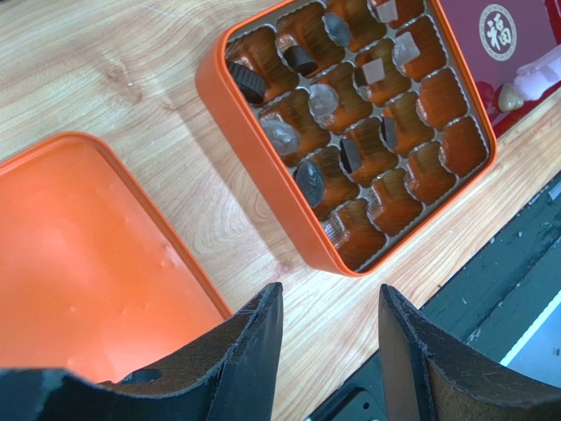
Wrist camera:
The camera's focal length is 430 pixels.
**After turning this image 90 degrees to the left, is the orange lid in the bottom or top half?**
bottom

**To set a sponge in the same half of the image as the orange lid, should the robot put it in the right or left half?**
left

